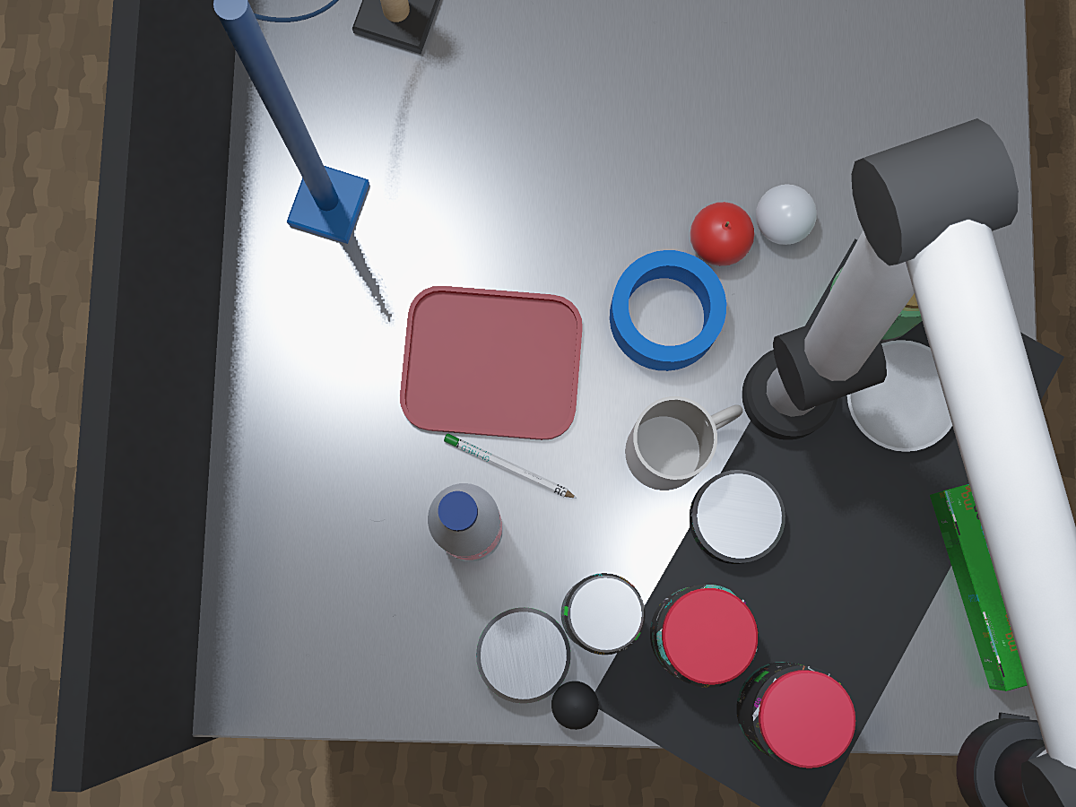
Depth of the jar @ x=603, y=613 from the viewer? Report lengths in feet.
around 3.6 ft

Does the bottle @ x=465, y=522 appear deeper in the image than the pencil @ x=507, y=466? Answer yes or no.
no

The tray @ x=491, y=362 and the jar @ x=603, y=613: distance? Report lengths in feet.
around 1.0 ft

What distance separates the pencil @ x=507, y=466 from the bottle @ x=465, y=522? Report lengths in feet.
around 0.8 ft

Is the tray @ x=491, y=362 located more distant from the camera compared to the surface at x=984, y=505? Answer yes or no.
yes

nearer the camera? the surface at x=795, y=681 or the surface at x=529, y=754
the surface at x=795, y=681

